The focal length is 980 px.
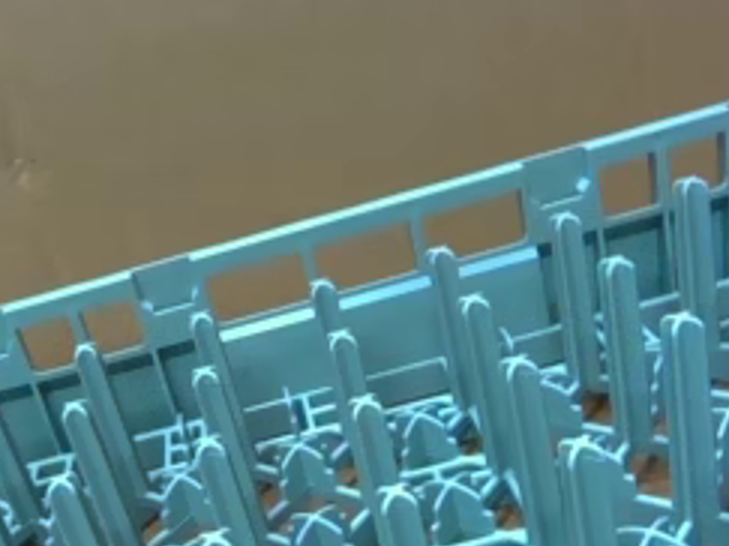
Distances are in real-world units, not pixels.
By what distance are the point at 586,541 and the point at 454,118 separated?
0.338 meters

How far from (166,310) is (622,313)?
0.201 meters

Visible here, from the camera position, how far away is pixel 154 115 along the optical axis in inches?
22.62

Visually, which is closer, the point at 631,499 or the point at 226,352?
the point at 631,499

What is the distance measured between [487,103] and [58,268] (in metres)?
0.278

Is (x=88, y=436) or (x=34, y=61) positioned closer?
(x=88, y=436)

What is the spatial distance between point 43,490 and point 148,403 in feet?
0.220

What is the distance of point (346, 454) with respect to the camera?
44.5cm

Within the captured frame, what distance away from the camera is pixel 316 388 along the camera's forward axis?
480 mm

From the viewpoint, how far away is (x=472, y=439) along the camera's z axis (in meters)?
0.462

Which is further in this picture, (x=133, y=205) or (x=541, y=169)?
(x=133, y=205)

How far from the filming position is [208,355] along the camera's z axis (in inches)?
17.82

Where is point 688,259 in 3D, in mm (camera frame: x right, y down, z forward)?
(140, -5, 464)

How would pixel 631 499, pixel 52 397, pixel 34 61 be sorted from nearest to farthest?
pixel 631 499, pixel 52 397, pixel 34 61

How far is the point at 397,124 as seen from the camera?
23.45 inches

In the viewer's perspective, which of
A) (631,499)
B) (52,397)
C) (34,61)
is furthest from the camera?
(34,61)

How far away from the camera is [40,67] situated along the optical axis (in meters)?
0.557

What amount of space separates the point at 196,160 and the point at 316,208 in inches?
3.11

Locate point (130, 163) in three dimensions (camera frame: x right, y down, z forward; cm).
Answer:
(-14.2, -6.7, 58.3)

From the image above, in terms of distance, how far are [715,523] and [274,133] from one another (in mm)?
335

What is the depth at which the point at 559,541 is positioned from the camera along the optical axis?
1.216 ft

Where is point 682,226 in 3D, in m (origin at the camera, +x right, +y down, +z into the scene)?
(0.137, -0.019, 0.463)

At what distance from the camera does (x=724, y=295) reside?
0.480 metres
